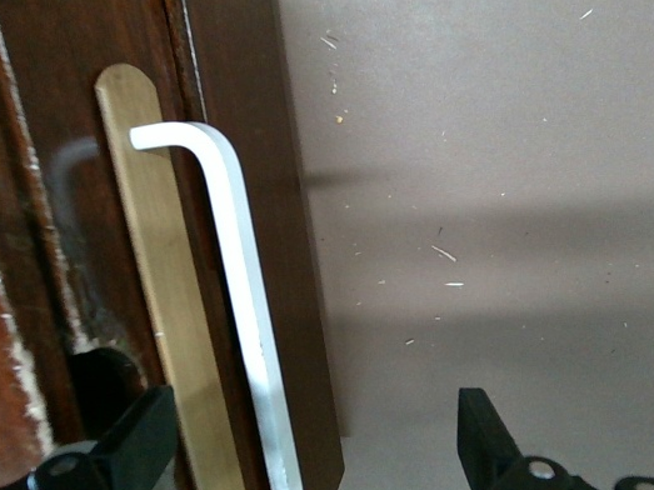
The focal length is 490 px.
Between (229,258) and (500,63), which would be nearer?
(229,258)

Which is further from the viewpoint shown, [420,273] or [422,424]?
[422,424]

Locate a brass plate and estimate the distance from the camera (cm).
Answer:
(170, 316), 16.8 cm

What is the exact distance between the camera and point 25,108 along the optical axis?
120 millimetres

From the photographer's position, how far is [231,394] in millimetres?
197

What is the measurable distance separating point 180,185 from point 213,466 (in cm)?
10.6

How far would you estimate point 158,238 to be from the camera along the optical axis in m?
0.164

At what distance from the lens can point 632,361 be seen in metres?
0.286

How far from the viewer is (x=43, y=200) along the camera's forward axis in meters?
0.125

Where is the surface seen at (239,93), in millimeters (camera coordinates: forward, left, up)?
(227, 41, 72)

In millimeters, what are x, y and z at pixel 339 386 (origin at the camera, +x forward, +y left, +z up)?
(343, -9, -100)

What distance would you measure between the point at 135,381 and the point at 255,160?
124 millimetres

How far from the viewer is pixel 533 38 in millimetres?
254

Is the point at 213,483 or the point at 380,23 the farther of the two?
the point at 380,23

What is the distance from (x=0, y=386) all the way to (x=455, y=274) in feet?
0.785

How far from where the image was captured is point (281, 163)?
277 millimetres

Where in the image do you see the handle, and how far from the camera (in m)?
(239, 301), 0.167 m

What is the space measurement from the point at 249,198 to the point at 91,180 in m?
0.096

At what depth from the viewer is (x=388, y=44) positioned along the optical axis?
27.4 cm
